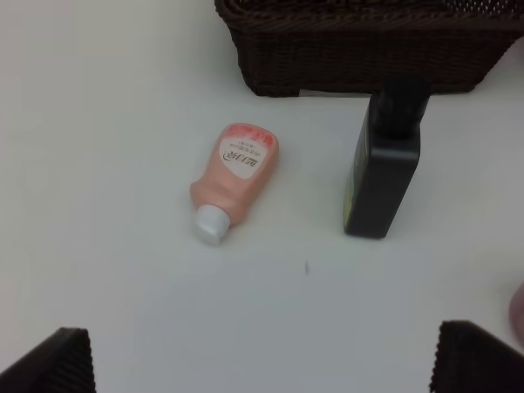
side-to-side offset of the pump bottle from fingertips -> Taken left-right from the claw, the pump bottle is located 8.8 centimetres to the right.
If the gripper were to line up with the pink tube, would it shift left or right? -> To grasp the pink tube, the jaws have to slide left.
